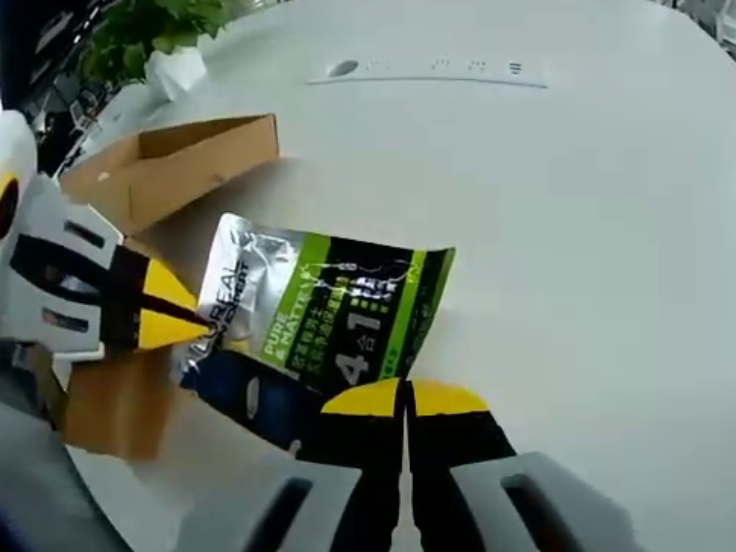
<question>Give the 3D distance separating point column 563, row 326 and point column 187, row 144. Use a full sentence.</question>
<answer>The direct distance between point column 563, row 326 and point column 187, row 144 works out to 40.7 cm.</answer>
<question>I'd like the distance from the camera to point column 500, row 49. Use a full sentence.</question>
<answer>The camera is separated from point column 500, row 49 by 28.8 cm.</answer>
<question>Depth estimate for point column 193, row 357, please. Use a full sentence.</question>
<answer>Point column 193, row 357 sits 17.6 cm from the camera.</answer>
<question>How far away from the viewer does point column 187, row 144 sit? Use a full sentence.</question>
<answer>Point column 187, row 144 appears at a camera distance of 31.5 cm.</answer>
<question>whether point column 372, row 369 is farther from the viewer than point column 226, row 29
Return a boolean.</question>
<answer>false</answer>
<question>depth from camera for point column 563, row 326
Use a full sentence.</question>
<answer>Point column 563, row 326 sits 15.2 cm from the camera.</answer>
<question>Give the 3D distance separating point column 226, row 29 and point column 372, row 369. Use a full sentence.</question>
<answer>The distance from point column 226, row 29 to point column 372, row 369 is 123.1 cm.</answer>
